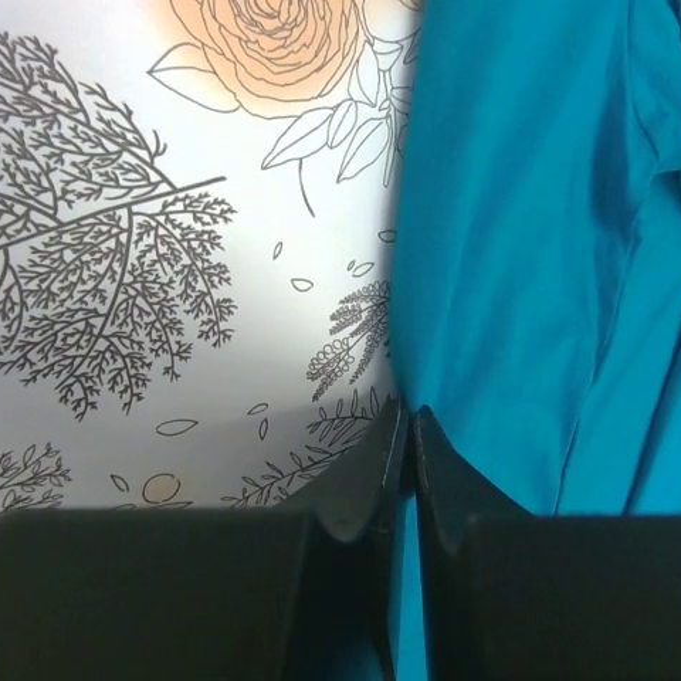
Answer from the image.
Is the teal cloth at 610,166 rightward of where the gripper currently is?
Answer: Yes.
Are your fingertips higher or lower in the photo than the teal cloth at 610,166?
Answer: Lower.
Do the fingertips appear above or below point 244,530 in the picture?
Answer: Above.
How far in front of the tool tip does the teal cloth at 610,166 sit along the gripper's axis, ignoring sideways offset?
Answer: About 7cm.
